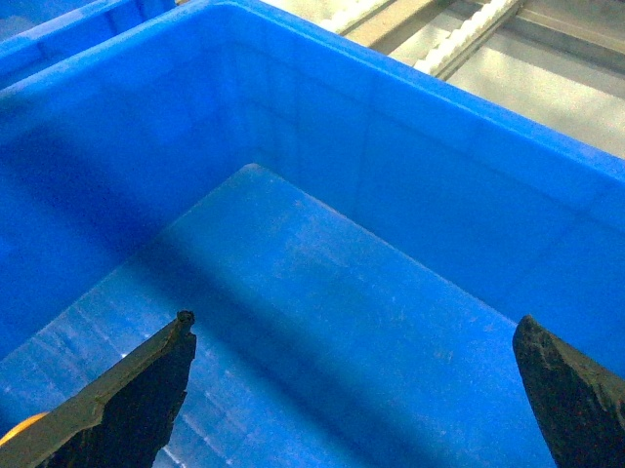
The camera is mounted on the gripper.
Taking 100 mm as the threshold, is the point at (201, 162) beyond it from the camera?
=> Yep.
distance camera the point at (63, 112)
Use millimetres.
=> The point at (63, 112) appears at a camera distance of 233 mm.
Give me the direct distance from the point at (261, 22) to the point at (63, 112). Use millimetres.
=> From the point at (261, 22) to the point at (63, 112) it is 139 mm.
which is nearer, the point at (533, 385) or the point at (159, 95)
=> Of the point at (533, 385) and the point at (159, 95), the one in front from the camera's view is the point at (533, 385).
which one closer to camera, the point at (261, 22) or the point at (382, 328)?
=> Of the point at (261, 22) and the point at (382, 328), the shallower in depth is the point at (261, 22).
